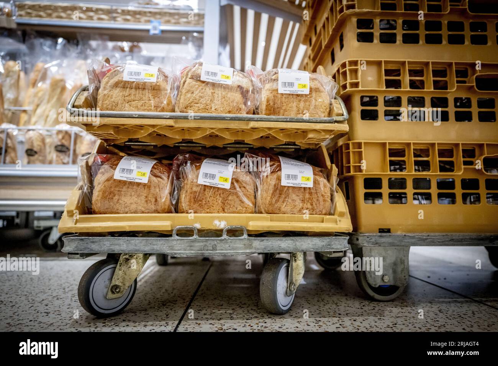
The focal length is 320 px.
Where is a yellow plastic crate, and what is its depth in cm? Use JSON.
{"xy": [204, 220], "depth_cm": 46.9}
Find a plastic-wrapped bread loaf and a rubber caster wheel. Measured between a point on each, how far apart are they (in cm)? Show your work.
Plastic-wrapped bread loaf: pixel (293, 100), depth: about 49.3 cm
Rubber caster wheel: pixel (99, 290), depth: about 46.8 cm
Difference in the image plane: about 40.7 cm
Depth difference = 49.3 - 46.8 = 2.5 cm
Straight-line distance = sqrt(difference in the image plane^2 + depth difference^2) = sqrt(40.7^2 + 2.5^2) = 40.8 cm
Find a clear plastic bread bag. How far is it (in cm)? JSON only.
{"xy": [125, 185], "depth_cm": 48.3}
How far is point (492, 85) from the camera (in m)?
0.575
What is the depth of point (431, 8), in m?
0.570
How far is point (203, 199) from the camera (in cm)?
48.8
